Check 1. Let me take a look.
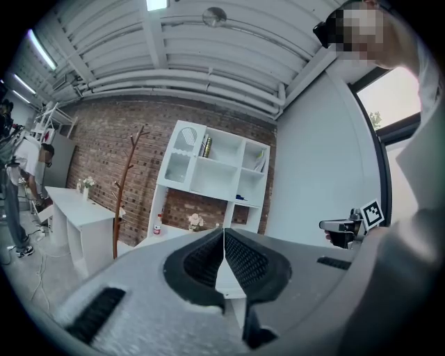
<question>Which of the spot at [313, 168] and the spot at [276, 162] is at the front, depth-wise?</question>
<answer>The spot at [313, 168].</answer>
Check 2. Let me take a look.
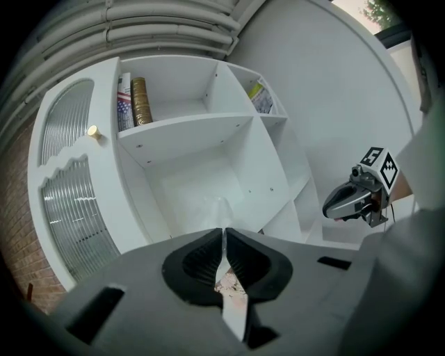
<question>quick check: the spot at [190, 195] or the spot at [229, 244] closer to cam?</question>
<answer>The spot at [229, 244].</answer>
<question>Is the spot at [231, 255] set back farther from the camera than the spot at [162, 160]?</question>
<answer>No.</answer>
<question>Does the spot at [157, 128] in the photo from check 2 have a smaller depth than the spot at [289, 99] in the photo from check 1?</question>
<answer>Yes.</answer>
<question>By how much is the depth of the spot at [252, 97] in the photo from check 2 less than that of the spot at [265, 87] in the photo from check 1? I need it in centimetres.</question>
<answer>69.1 centimetres.</answer>
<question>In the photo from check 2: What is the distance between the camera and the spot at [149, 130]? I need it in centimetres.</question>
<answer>17.7 centimetres.</answer>
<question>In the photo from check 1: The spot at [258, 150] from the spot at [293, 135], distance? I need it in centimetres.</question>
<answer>54.7 centimetres.</answer>
